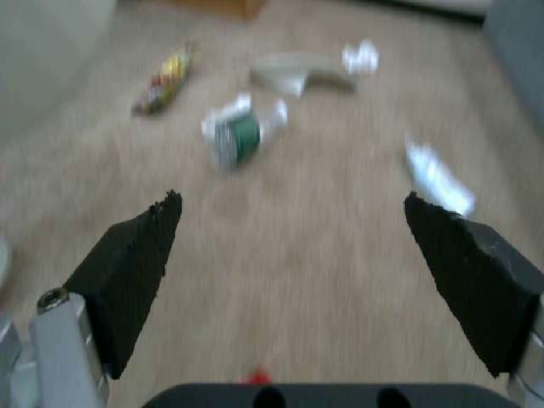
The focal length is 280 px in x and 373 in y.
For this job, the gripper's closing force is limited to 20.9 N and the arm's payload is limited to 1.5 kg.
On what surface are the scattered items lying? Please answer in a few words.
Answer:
A beige carpeted floor
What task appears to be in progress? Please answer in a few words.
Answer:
Picking up litter
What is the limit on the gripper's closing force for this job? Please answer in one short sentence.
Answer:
The gripper's closing force is limited to 20.9 N.
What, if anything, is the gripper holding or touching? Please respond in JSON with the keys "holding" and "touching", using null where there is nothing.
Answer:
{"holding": null, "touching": null}
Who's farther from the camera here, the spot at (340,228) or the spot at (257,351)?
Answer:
the spot at (340,228)
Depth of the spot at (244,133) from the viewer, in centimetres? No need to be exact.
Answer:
45 cm
